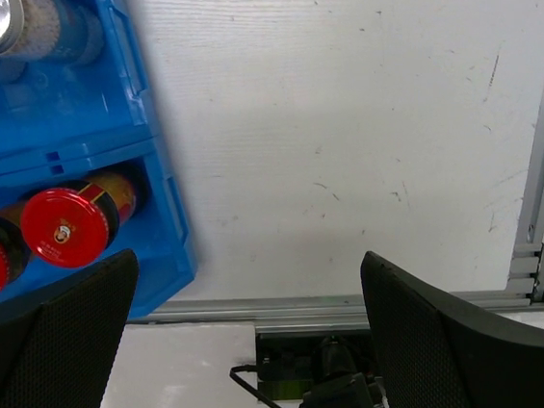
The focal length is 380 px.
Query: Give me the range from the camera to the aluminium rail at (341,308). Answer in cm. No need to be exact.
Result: ~48 cm
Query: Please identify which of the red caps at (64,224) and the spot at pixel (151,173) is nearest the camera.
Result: the red caps at (64,224)
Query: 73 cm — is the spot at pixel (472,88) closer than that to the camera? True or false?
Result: true
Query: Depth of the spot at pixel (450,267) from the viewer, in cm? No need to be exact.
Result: ~46 cm
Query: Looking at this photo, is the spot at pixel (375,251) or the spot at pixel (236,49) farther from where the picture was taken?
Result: the spot at pixel (375,251)
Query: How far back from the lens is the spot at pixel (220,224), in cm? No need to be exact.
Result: ~44 cm
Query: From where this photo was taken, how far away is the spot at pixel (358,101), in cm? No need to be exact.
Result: ~40 cm
